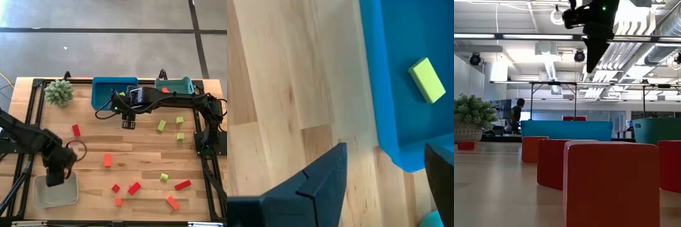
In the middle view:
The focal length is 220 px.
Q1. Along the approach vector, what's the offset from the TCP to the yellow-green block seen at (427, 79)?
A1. 0.212 m more.

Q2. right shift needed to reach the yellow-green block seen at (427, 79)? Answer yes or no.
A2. yes

